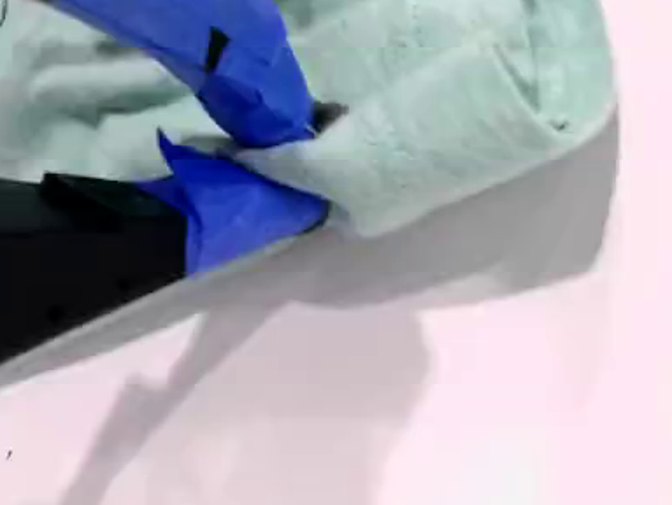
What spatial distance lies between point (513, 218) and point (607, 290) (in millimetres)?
23

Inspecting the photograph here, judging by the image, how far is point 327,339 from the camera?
155 millimetres

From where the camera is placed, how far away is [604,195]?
138mm

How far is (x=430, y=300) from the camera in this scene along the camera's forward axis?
14.7 centimetres

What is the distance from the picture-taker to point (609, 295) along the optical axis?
0.132 metres

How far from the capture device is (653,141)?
0.448 ft

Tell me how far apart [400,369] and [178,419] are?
5.2 centimetres

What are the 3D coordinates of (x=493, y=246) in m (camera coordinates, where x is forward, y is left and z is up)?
(0.144, -0.031, 0.001)

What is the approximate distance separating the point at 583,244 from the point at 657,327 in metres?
0.020

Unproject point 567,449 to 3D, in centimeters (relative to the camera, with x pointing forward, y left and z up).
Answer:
(12.8, -3.9, -3.6)

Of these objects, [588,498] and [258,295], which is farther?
[258,295]

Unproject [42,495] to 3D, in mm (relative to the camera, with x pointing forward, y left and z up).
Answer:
(177, 63, -57)

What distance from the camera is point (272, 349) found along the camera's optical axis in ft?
0.526

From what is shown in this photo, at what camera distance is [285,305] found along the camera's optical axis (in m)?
0.162

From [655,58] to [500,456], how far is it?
87 mm

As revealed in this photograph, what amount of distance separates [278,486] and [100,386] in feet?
0.173

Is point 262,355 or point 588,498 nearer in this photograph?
point 588,498

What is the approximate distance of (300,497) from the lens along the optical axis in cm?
14.8

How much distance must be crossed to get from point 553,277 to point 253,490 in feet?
0.241

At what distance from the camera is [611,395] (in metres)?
0.128
